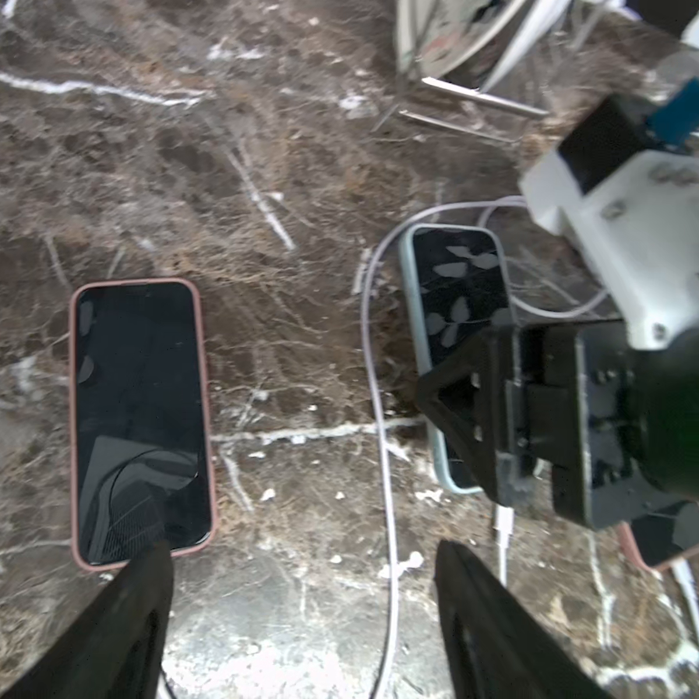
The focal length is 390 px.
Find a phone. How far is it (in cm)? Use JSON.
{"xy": [143, 479], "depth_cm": 21.4}
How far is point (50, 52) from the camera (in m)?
0.281
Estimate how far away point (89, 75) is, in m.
0.283
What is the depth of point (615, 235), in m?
0.140
